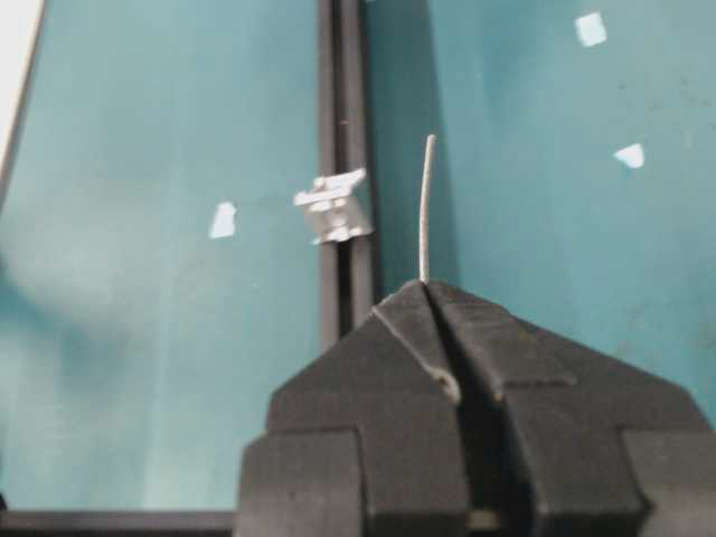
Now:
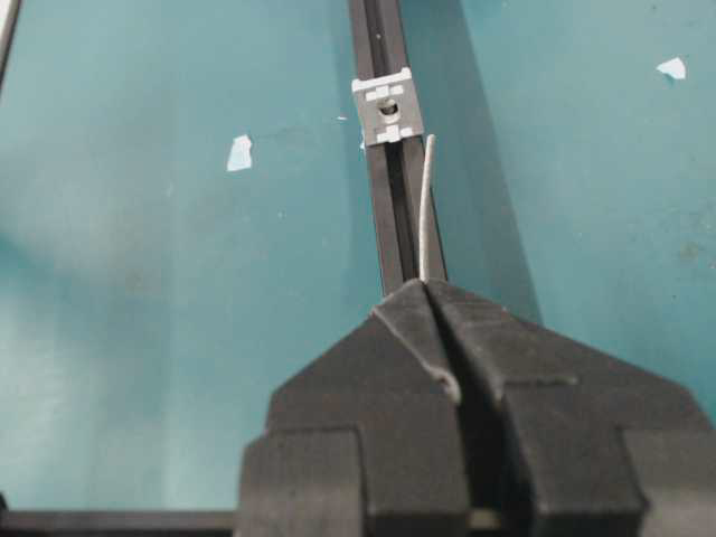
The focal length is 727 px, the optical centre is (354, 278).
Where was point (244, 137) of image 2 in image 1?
[228, 203]
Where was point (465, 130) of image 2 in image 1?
[428, 209]
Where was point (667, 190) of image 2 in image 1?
[605, 286]
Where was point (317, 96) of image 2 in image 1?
[298, 164]
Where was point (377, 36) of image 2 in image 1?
[343, 122]
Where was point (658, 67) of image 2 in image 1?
[615, 154]
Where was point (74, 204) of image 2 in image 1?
[79, 260]
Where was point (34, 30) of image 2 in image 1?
[54, 78]
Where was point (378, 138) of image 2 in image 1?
[328, 237]
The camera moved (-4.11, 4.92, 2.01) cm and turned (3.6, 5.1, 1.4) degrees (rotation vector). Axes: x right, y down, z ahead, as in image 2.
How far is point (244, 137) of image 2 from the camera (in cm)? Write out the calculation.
In image 1: (228, 203)
Lens distortion: small
Corrected for the turn = (228, 203) rotated by (-3.6, -5.1, -1.4) degrees = (160, 252)
Shift in y = 252 − 137 = 115 px
Pixels from centre = 252 − 278 = -26 px
Depth = (focal length × move down − pixels from centre × move ahead) ÷ shift = (727 × 4.92 − (-26) × 2.01) ÷ 115 = (3576.84 − (-52.26)) ÷ 115 = 3629.1 ÷ 115 = 31.6 cm
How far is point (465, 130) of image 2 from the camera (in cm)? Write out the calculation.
In image 1: (428, 209)
Lens distortion: small
Corrected for the turn = (428, 209) rotated by (-3.6, -5.1, -1.4) degrees = (362, 254)
Shift in y = 254 − 130 = 124 px
Pixels from centre = 254 − 278 = -24 px
Depth = (focal length × move down − pixels from centre × move ahead) ÷ shift = (727 × 4.92 − (-24) × 2.01) ÷ 124 = (3576.84 − (-48.24)) ÷ 124 = 3625.08 ÷ 124 = 29.2 cm
